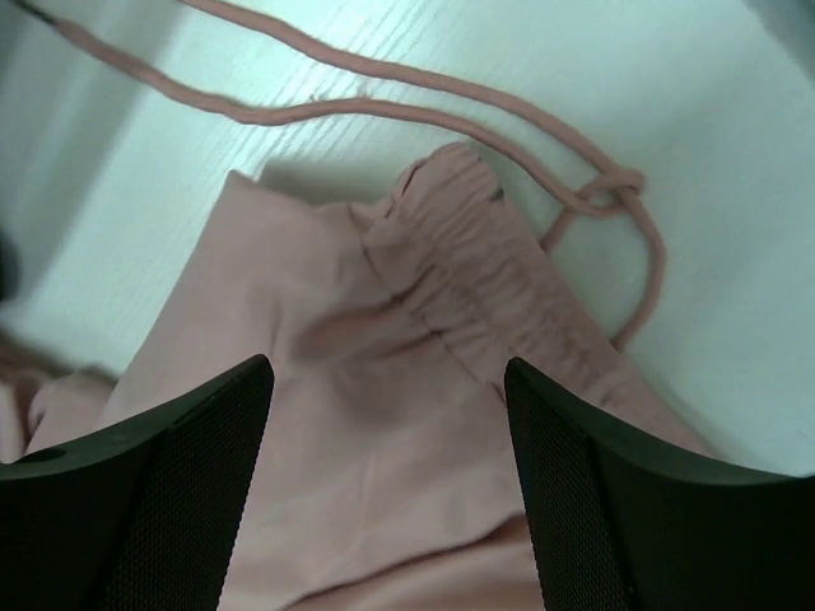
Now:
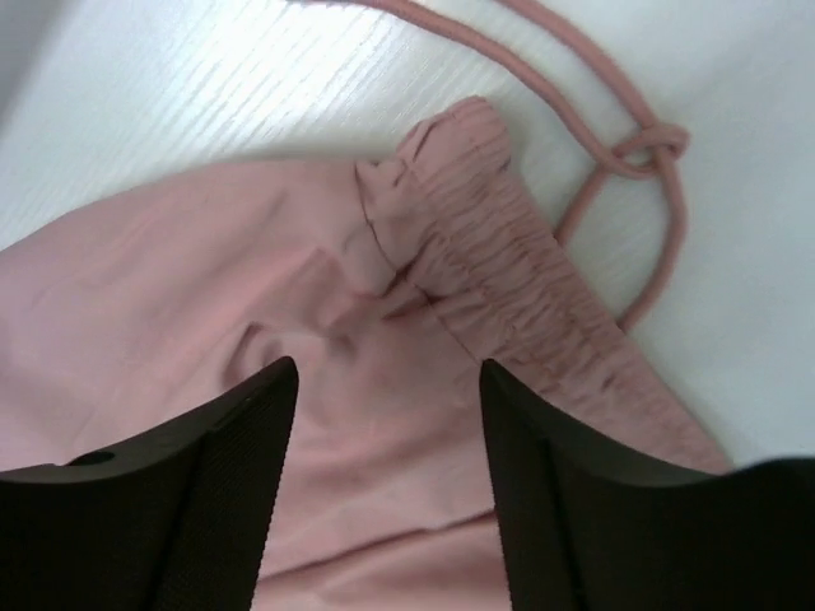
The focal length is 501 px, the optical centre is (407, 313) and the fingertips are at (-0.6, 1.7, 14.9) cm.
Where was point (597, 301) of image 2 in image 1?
[593, 324]
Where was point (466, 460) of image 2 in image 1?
[476, 481]
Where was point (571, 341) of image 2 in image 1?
[570, 362]
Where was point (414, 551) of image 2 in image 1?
[431, 576]
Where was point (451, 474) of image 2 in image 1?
[461, 494]
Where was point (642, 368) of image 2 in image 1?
[639, 386]
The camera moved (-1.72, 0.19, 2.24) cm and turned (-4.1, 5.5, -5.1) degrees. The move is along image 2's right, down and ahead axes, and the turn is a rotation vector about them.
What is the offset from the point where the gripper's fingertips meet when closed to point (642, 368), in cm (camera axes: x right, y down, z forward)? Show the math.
Match in image 1: (639, 386)
Lens distortion: small
Corrected for the turn = (639, 386) rotated by (4.1, -5.5, 5.1) degrees = (576, 365)
Disparity in x = 576 - 642 = -66 px
Pixels from centre = 576 - 407 = 169 px
Depth = (focal length · move right - pixels from centre · move ahead) / disparity = (501 · (-1.72) - 169 · 2.24) / (-66) = (-861.72 - 378.56) / (-66) = -1240.28 / (-66) = 18.8 cm
Right of the camera = (x - centre x) · depth / focal length = (642 - 407) · 18.8 / 501 = 8.8 cm
Down from the camera = (y - centre y) · depth / focal length = (368 - 313) · 18.8 / 501 = 2.1 cm
Offset = (right, down, depth) - fingertips = (8.8, 2.1, 18.8) - (-0.6, 1.7, 14.9) = (9.4, 0.4, 3.9) cm
Is that point where the fingertips would close? no
